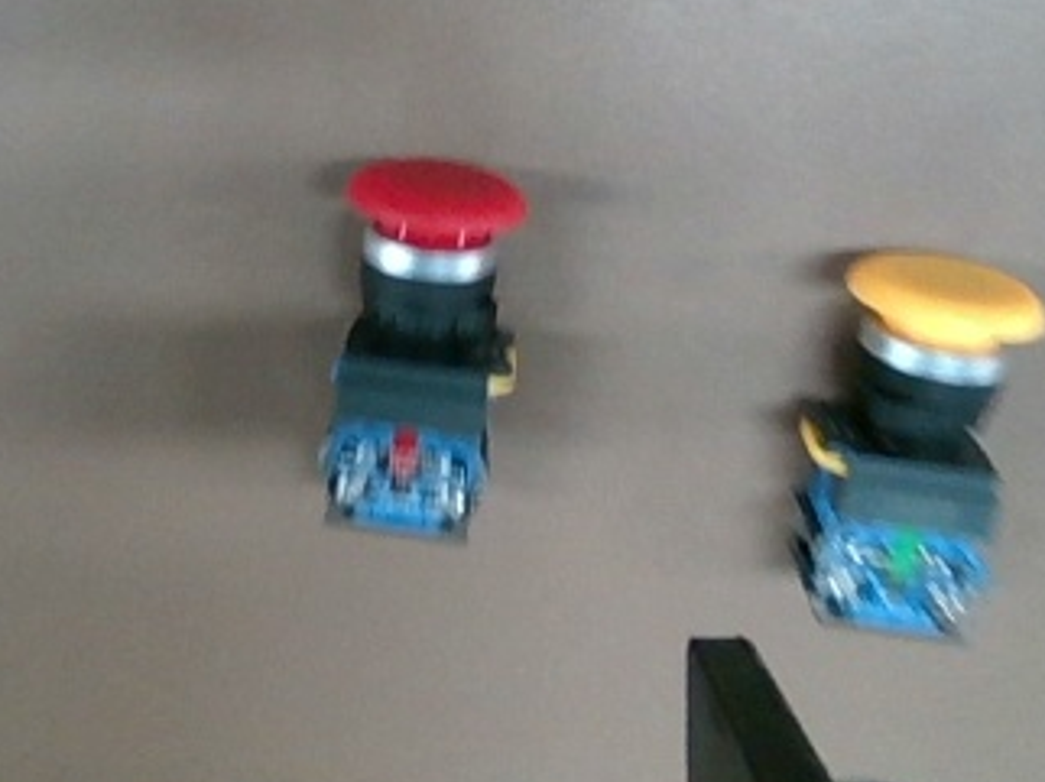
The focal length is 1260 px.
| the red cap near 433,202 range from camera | 26 centimetres |
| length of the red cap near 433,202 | 4 centimetres |
